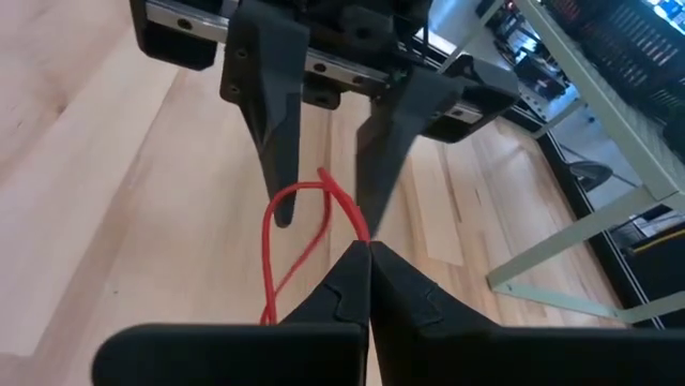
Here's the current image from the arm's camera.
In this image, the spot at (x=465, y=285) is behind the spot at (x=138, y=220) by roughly 99 millimetres.
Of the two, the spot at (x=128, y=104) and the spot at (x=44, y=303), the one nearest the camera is the spot at (x=44, y=303).
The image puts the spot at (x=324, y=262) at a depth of 242 millimetres.
